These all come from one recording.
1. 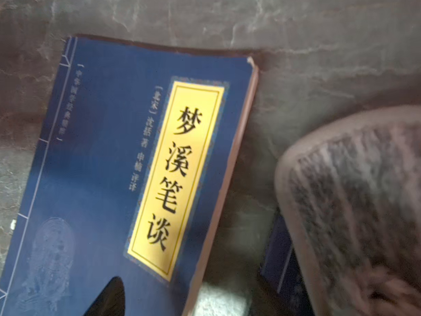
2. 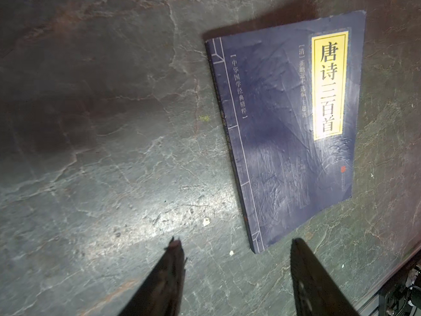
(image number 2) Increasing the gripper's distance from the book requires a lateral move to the left.
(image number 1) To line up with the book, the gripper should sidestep left.
